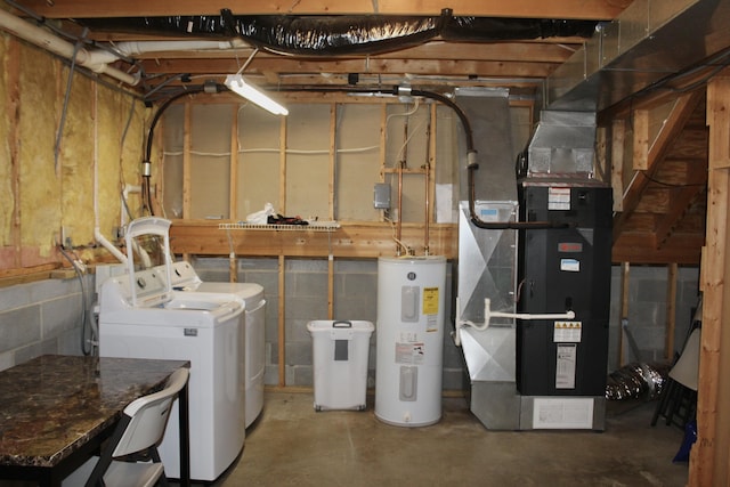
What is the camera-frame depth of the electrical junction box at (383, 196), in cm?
404.3
